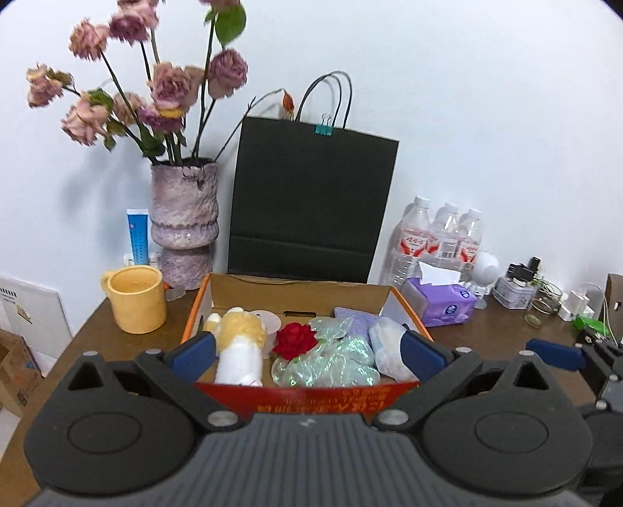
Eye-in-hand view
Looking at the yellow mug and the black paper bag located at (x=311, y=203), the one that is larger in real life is the black paper bag.
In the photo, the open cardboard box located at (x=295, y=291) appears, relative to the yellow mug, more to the right.
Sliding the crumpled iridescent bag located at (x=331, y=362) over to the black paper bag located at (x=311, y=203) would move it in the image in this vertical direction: up.
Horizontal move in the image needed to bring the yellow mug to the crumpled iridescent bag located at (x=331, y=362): right.
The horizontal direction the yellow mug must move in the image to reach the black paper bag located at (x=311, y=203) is right.
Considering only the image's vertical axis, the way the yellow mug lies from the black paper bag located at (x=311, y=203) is down.
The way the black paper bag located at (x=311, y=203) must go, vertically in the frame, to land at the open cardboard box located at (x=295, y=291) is down.
